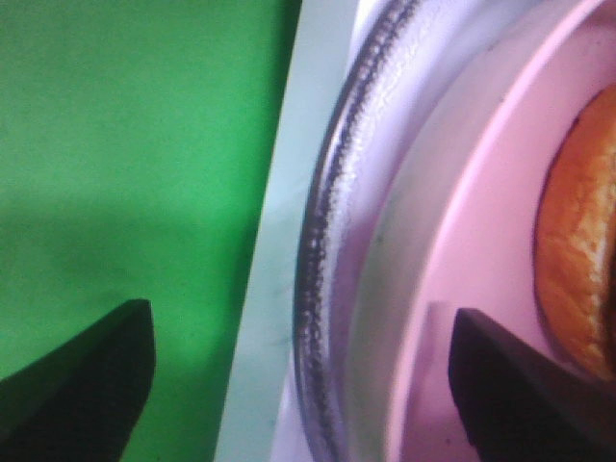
How far sideways, vertically and forward or back is the pink plate near 461,290 from the tool tip? -> Move 4.5cm to the right, 0.1cm up and 2.2cm forward.
wrist view, fingers at the burger near 577,259, up or down? -> Up, as the camera sees it.
Would you say the burger near 577,259 is left or right of the gripper? -> Right for the burger near 577,259.
What's the remaining forward stroke to the burger near 577,259? -> The burger near 577,259 is 2.3cm ahead.
